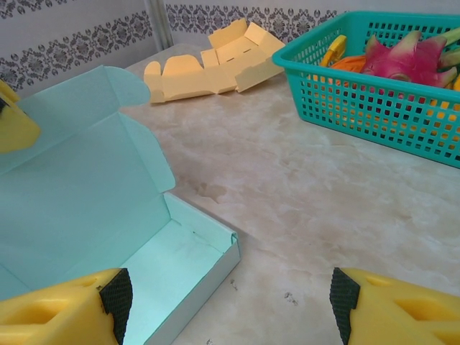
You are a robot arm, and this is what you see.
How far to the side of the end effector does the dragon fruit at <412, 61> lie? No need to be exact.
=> 9 in to the right.
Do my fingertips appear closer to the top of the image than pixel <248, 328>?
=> Yes.
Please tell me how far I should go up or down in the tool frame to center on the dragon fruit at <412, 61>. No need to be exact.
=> 2 in up.
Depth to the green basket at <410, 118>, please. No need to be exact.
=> 13 in.
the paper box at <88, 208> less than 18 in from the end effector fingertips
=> Yes.
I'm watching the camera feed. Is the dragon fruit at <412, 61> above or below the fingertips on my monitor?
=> Above.
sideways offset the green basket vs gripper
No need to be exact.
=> 8 in to the right.
